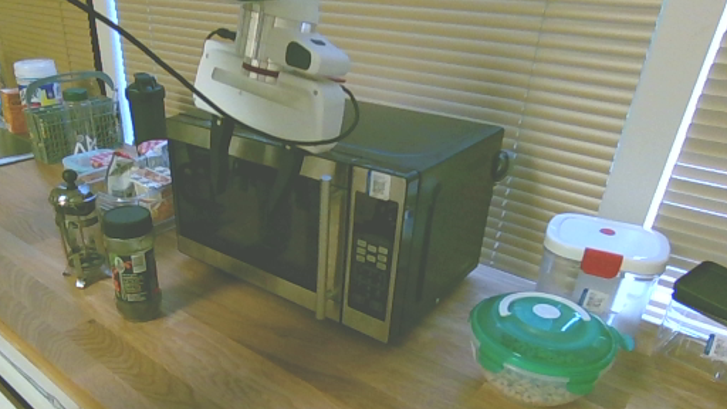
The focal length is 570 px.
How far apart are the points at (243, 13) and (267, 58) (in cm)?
5.3
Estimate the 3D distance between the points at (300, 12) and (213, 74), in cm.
13.9
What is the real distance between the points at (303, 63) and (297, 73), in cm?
1.8
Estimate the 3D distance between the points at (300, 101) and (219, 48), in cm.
12.8
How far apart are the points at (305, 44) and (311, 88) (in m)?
0.043
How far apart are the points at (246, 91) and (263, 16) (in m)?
0.090
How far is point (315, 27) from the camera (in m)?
0.595
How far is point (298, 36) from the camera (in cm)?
57.7
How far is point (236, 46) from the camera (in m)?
0.605
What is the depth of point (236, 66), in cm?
63.8
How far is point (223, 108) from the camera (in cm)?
66.6
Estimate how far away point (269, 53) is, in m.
0.580
